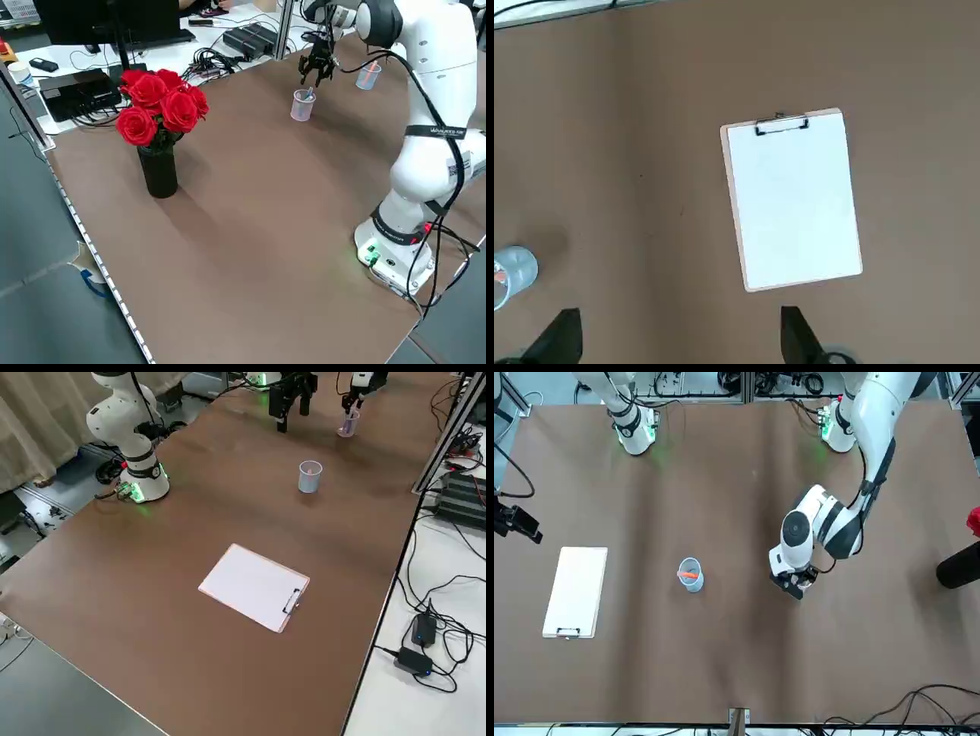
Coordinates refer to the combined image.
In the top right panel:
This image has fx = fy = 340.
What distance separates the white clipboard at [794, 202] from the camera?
621 mm.

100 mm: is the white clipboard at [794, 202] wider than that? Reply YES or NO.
YES.

